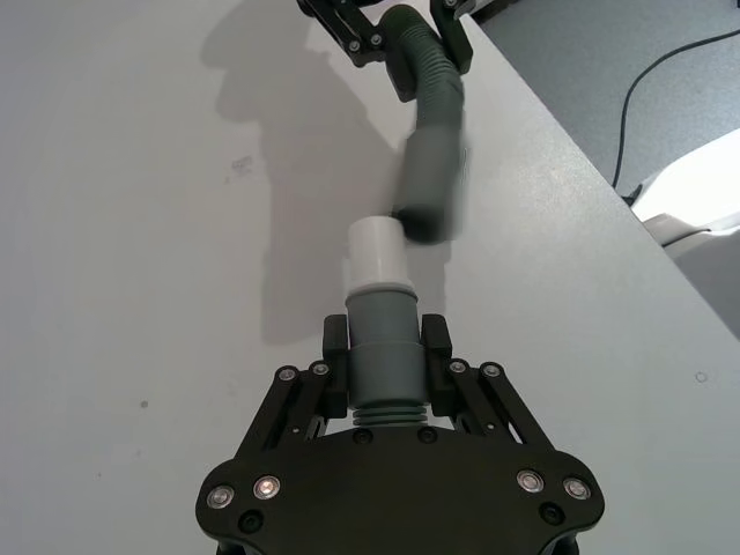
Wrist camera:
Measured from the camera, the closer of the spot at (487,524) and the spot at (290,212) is the spot at (487,524).
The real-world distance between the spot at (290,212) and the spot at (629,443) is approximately 24.3 cm.
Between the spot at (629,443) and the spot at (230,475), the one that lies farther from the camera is the spot at (629,443).
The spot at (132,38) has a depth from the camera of 46.1 cm.
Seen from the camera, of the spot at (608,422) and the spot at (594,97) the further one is the spot at (594,97).
